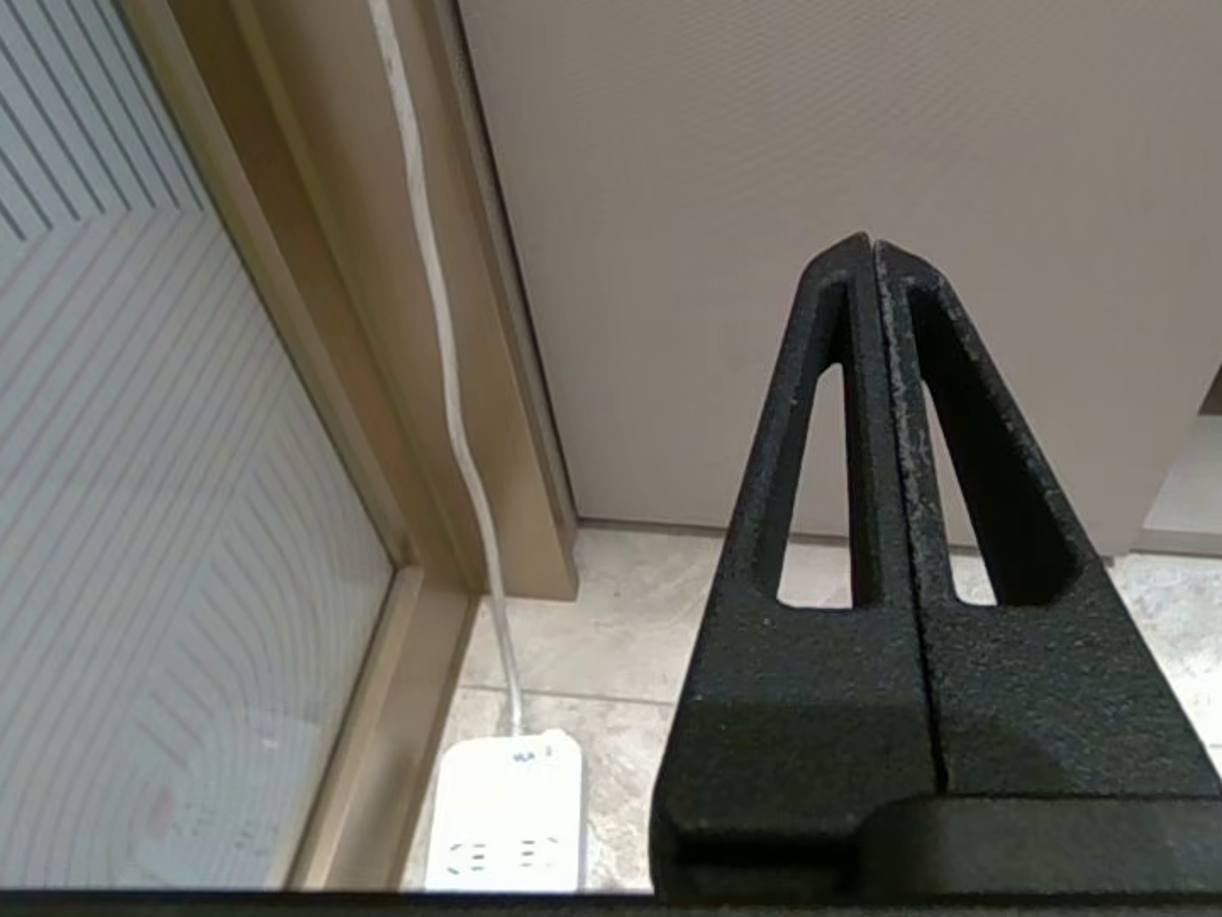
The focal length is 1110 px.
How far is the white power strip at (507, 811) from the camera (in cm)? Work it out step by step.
True size ≈ 9.6 cm
Edge pixels: (433, 811), (582, 811)
Size in the image = 582 − 433 = 149 px
Distance from the camera = focal length × true size / size in the image = 1110 × 9.6 / 149 = 71.5 cm
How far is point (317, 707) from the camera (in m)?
0.631
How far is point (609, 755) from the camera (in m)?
0.765
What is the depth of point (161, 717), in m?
0.470
